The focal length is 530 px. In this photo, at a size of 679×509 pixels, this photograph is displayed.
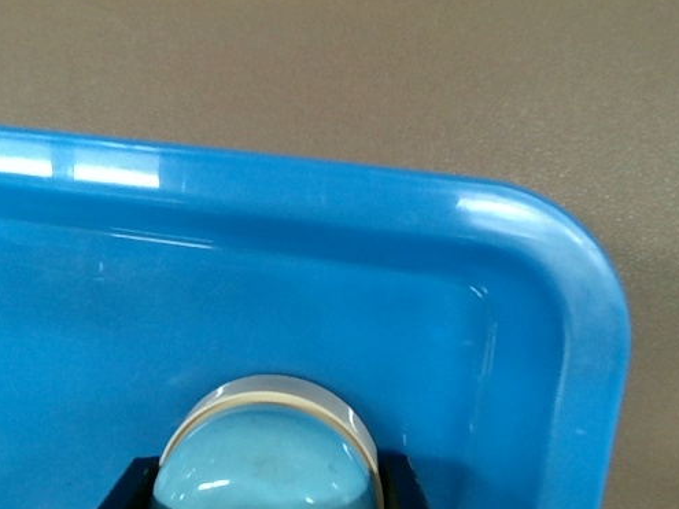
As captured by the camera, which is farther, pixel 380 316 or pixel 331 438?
pixel 380 316

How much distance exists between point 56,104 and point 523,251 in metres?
0.14

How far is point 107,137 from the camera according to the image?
4.86 inches

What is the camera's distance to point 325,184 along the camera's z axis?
121mm

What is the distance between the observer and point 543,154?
15.1 cm

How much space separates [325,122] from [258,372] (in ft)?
0.25

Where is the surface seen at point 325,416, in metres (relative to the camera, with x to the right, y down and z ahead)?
(-0.004, 0.042, 0.135)

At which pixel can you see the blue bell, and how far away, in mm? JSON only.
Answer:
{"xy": [269, 460], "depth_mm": 119}

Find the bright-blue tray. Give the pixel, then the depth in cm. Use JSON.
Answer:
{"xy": [275, 269], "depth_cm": 15.2}

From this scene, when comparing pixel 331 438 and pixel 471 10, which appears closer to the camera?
pixel 331 438

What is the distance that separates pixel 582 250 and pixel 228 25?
11.3 centimetres

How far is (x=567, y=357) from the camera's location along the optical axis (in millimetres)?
122

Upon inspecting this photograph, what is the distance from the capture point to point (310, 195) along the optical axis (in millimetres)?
122

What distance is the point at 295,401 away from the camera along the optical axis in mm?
137

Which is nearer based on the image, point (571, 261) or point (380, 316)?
point (571, 261)

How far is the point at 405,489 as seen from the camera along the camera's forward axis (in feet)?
0.43

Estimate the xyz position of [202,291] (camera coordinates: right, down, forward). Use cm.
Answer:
(-4.1, 1.1, 15.4)

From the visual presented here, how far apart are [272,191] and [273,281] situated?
38 mm

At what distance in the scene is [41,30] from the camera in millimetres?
157
